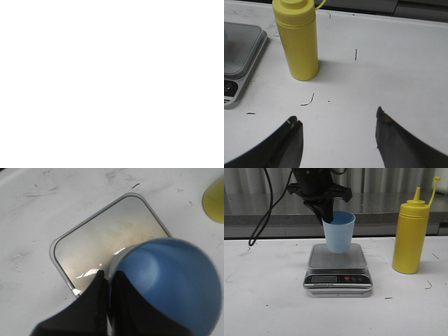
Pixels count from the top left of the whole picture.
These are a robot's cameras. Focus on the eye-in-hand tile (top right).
Along the approach direction, how far must the gripper still advance to reach the bottle at column 297, row 42? Round it.
Answer:
18 cm.
The gripper needs to line up with the bottle at column 297, row 42; what side-to-side move does that take? Round it.
Answer:
Left 7 cm.
In the gripper's camera frame: up or down to point at the bottle at column 297, row 42?
Answer:
Up.
